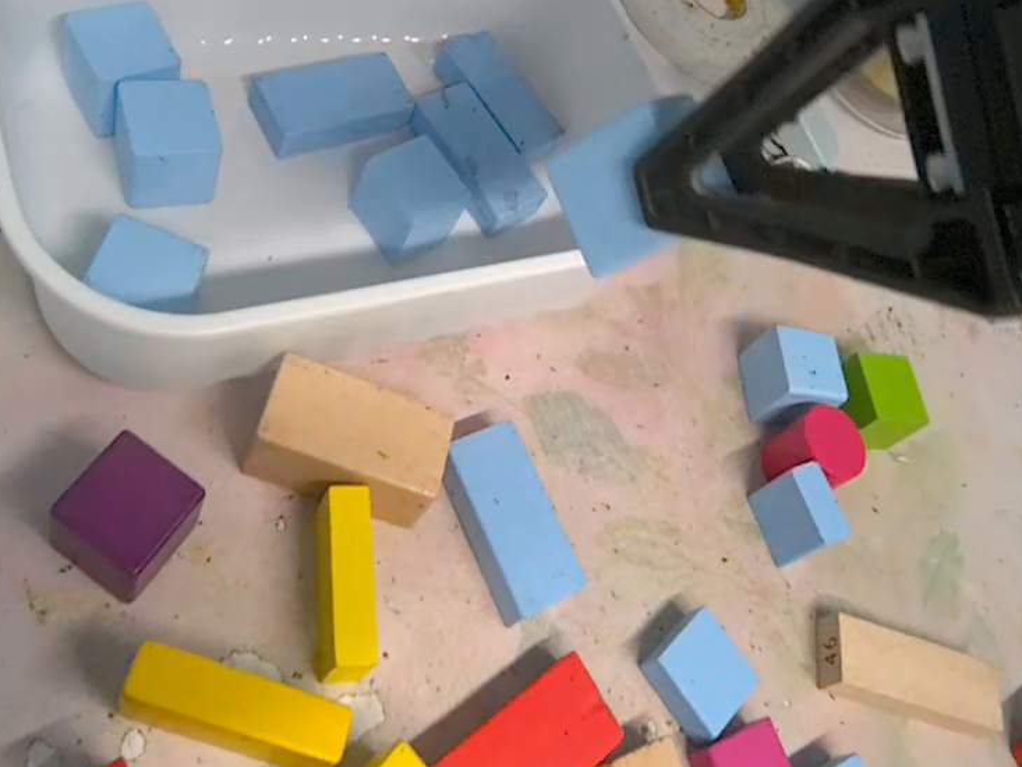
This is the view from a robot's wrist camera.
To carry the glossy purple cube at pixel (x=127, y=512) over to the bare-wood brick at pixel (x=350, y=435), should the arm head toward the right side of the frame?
yes
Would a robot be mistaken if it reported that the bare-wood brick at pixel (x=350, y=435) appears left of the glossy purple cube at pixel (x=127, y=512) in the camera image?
yes
